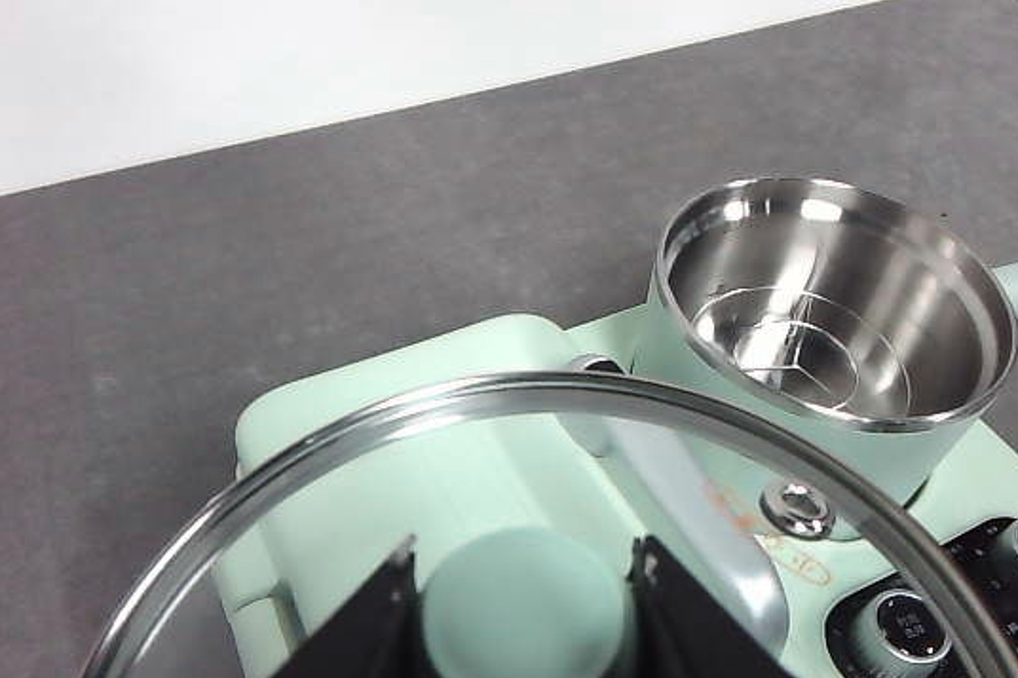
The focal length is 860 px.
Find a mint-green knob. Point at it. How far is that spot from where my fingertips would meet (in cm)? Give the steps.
Where the fingertips would meet: at (531, 573), depth ≈ 12.3 cm
Mint-green knob: at (525, 621), depth ≈ 10.7 cm
Forward = object depth − fingertip depth = 10.7 − 12.3 = -1.6 cm
Right of the fingertips ≈ -0.1 cm
Down from the fingertips ≈ 0.2 cm
Distance = √(forward² + right² + down²) = √((-1.6)² + (-0.1)² + 0.2²) = 1.6 cm
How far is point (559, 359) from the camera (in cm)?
41.4
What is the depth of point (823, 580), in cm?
38.1
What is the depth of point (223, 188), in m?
0.61
